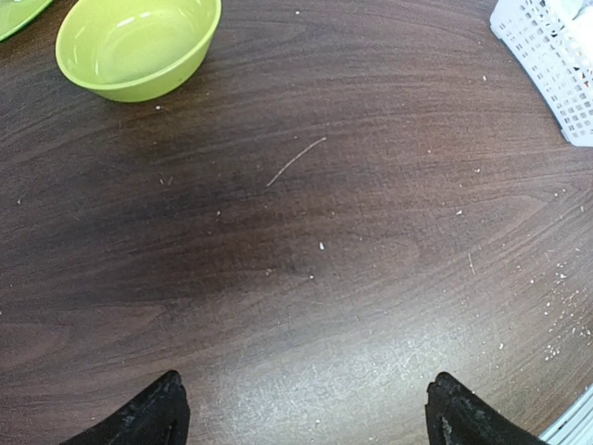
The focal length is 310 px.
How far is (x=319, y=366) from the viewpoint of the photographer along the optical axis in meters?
0.200

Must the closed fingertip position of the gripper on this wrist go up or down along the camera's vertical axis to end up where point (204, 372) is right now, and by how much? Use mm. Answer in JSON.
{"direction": "down", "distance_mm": 39}

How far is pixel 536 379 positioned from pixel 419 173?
257 millimetres

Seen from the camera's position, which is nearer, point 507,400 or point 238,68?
point 238,68

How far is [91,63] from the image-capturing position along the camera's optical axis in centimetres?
16.6

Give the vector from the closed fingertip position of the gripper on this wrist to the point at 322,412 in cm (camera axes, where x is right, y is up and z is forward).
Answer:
(1.2, -7.5, 10.4)

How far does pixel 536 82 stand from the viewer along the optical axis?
273 millimetres

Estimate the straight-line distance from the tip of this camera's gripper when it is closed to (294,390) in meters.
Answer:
0.116

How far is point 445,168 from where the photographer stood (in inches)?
9.31

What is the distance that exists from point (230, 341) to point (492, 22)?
438mm

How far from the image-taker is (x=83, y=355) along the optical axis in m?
0.167

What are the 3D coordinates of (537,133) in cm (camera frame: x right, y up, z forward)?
(26.4, 11.1, 27.3)

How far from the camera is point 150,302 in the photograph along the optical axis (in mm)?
182

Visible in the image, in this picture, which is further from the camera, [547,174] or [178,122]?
[547,174]

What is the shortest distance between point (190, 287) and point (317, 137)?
0.134m

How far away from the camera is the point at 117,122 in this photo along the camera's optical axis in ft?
0.613

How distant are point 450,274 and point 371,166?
0.349 feet

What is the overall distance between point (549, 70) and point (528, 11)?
0.233 feet

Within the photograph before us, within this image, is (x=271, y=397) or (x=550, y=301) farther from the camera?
(x=550, y=301)

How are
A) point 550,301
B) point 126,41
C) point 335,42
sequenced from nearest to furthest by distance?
point 126,41
point 335,42
point 550,301

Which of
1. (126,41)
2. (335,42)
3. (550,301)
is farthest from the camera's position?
(550,301)

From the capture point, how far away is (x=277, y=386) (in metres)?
0.193

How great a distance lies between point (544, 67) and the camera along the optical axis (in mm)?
247

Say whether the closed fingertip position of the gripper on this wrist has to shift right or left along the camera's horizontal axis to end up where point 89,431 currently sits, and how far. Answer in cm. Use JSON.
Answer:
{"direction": "left", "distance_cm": 5.3}

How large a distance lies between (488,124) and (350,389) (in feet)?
0.875

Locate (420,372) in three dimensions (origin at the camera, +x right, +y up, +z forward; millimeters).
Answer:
(90, -109, 215)

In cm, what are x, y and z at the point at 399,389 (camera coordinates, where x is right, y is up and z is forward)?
(7.3, -12.1, 21.0)
